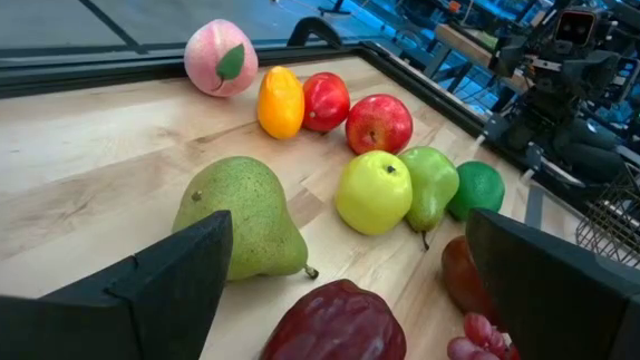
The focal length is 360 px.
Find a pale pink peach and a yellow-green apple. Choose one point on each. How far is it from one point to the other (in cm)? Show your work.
Pale pink peach: at (220, 36), depth ≈ 37.6 cm
Yellow-green apple: at (374, 196), depth ≈ 31.5 cm
Gap in the image plane ≈ 22.1 cm
Depth gap = 37.6 - 31.5 = 6.1 cm
Total distance = sqrt(gap in the image plane^2 + depth gap^2) = sqrt(22.1^2 + 6.1^2) = 22.9 cm
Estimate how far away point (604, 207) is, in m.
0.641
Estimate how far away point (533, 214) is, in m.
0.560
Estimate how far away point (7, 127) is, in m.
0.260
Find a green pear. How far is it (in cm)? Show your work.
Position in the image: (433, 172)
Opposite edges: (427, 148), (435, 225)
Span in the image = sqrt((435 - 427)^2 + (225 - 148)^2) = 77 px
Actual span ≈ 8.3 cm
Distance = focal length * actual span / span in the image = 360 * 8.3 / 77 = 38.8 cm
